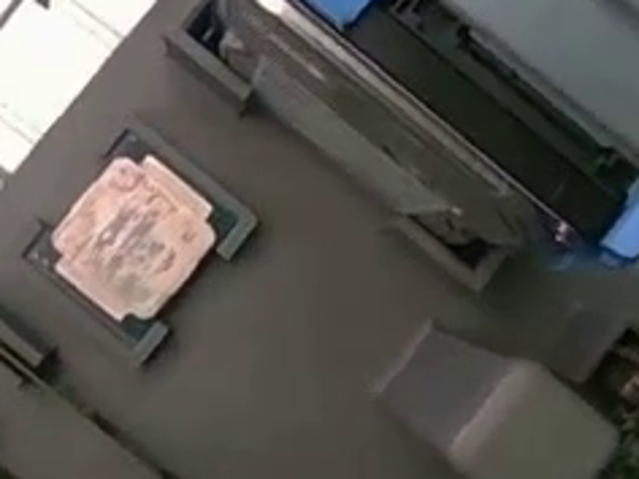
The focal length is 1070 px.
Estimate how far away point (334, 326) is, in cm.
36.3
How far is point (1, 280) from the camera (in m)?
0.360
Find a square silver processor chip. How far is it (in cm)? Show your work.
Location: (131, 239)
Endpoints: (85, 297), (183, 179)
Span in pixels = √((183 - 85)² + (297 - 179)²) = 153 px
Real span ≈ 5.1 cm
Distance = focal length · real span / span in pixels = 1070 · 5.1 / 153 = 35.7 cm
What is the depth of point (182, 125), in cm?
36.3
